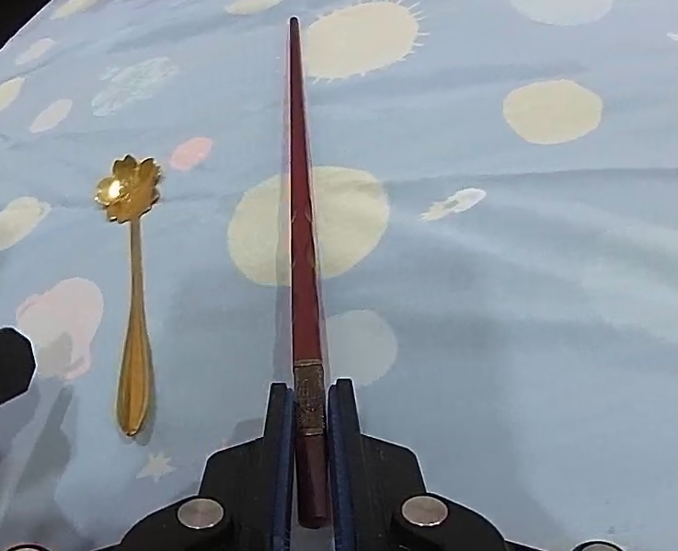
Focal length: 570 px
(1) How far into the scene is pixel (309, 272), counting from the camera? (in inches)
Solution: Approximately 6.1 inches.
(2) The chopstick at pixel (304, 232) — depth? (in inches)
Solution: Approximately 6.5 inches.
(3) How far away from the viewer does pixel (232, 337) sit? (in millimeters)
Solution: Approximately 161 millimeters.
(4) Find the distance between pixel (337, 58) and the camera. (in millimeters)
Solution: Approximately 235 millimeters.
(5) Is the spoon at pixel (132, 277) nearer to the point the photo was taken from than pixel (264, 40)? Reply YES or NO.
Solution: YES.
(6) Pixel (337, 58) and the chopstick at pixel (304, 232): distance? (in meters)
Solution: Approximately 0.108 meters.
